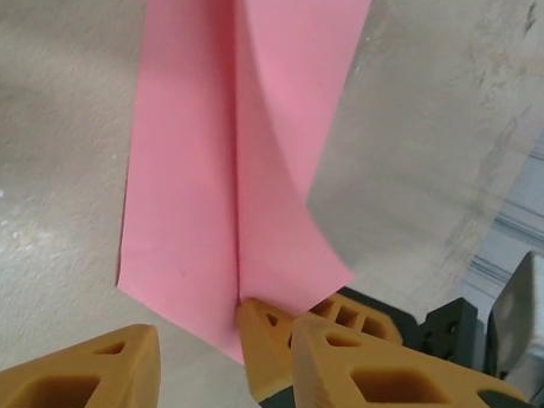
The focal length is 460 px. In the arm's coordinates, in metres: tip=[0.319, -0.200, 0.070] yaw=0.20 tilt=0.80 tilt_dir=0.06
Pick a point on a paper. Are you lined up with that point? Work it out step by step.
Paper: at (252, 39)
Going straight down, the gripper lands at: (80, 223)
Gap right in the picture ≈ 0.064 m
Gap up in the picture ≈ 0.038 m
Picture right, in the arm's axes = (cos(yaw), sin(yaw)) = (cos(0.20), sin(0.20)) = (0.980, 0.199)
Picture up, in the arm's axes = (-sin(yaw), cos(yaw)) = (-0.199, 0.980)
Move = gap right × picture right + gap up × picture up = 0.064 × (0.980, 0.199) + 0.038 × (-0.199, 0.980) = (0.055, 0.050) m
New position = tip + move = (0.319, -0.200) + (0.055, 0.050) = (0.374, -0.150) m
Distance to move = √(0.055² + 0.050²) = 0.074 m
Lined up (within 0.02 m)? 0.074 ≥ 0.02, so no
